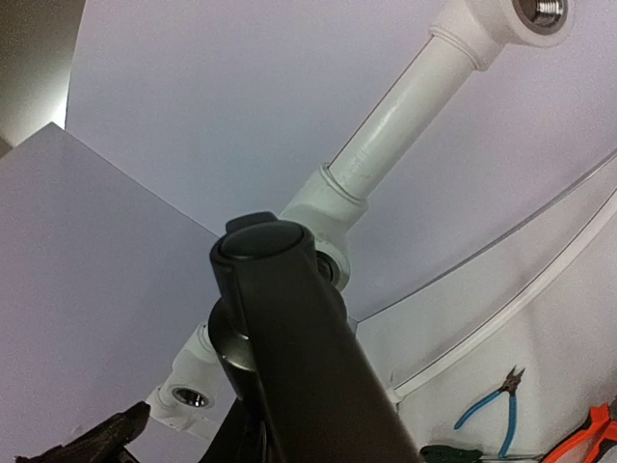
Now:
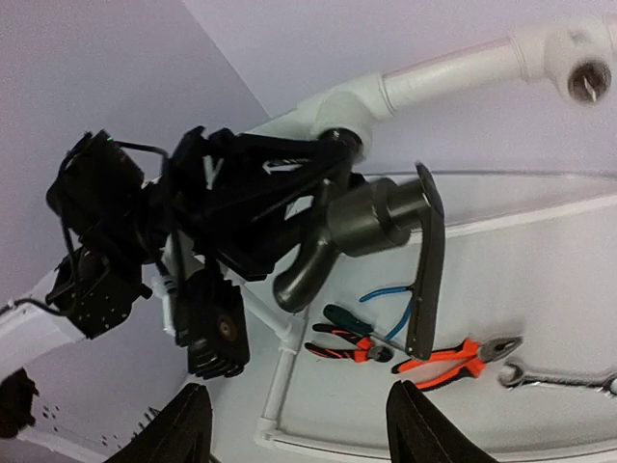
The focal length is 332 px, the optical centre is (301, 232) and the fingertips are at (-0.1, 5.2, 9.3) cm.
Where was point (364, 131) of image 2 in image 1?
[331, 244]
